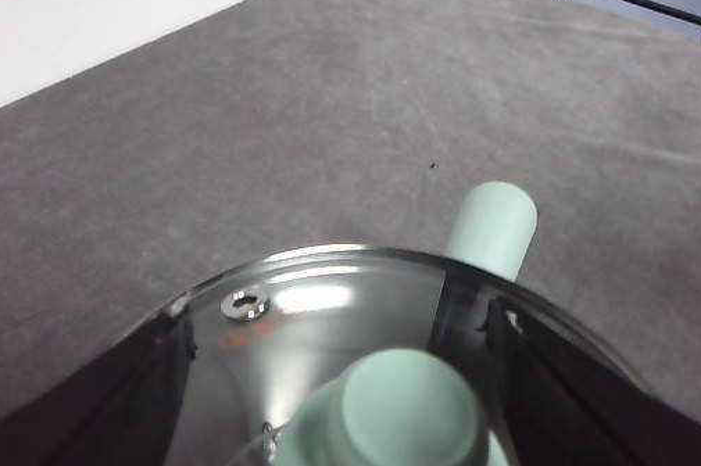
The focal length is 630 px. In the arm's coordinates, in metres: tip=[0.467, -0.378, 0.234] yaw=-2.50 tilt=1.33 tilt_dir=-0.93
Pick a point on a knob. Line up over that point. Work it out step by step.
Knob: pixel (392, 432)
Spot straight below the gripper: (343, 360)
Error right in the picture ≈ 0.008 m
Error up in the picture ≈ -0.019 m
Picture right, in the arm's axes = (cos(yaw), sin(yaw)) = (cos(-2.50), sin(-2.50)) = (-0.801, -0.598)
Picture up, in the arm's axes = (-sin(yaw), cos(yaw)) = (0.598, -0.801)
Move = error right × picture right + error up × picture up = 0.008 × (-0.801, -0.598) + (-0.019) × (0.598, -0.801) = (-0.018, 0.010) m
Goal = tip + move = (0.467, -0.378) + (-0.018, 0.010) = (0.449, -0.368) m
Distance to move = √((-0.018)² + 0.010²) = 0.021 m
Lined up before the move (within 0.02 m)? 0.021 ≥ 0.02, so no
